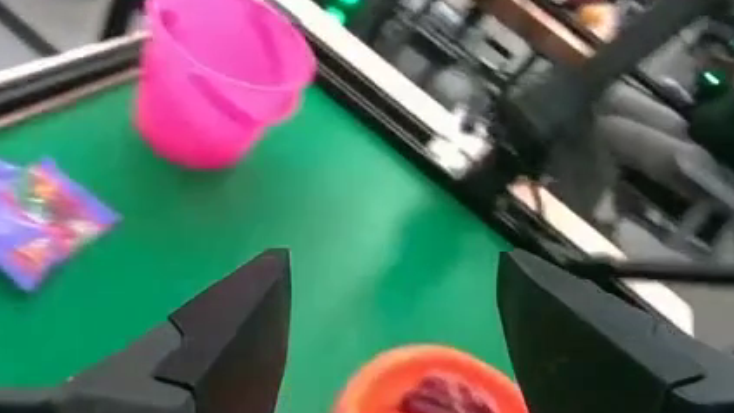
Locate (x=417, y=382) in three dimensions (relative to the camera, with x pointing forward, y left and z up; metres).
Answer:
(0.334, -0.029, -0.102)

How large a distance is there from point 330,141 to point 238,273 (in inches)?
22.04

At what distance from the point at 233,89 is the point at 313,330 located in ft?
0.666

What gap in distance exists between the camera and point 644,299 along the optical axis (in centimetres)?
74.9

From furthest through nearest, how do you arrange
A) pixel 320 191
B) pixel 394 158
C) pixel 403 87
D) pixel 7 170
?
pixel 403 87, pixel 394 158, pixel 320 191, pixel 7 170

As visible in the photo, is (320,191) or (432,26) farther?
(432,26)

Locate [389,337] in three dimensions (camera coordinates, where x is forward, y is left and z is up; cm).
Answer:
(50.0, -1.9, -11.4)

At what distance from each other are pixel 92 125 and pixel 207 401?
1.568 ft

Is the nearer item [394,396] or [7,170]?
[394,396]

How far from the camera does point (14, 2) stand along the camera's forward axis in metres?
1.734

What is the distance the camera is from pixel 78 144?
45.6 centimetres

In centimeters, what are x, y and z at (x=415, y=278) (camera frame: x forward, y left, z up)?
(56.9, -4.8, -7.1)

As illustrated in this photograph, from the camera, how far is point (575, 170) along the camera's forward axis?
2045mm

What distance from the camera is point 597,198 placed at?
6.833 feet

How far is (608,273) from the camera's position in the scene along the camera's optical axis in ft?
2.214

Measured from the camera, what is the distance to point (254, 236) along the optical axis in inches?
19.40

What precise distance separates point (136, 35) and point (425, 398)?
0.458 metres

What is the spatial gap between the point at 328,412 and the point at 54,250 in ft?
0.744

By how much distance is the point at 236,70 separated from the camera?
55.2cm

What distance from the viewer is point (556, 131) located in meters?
0.608

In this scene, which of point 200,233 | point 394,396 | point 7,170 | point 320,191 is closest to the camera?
point 394,396

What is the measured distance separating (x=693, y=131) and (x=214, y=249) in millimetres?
1755

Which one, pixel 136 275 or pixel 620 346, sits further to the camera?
pixel 136 275
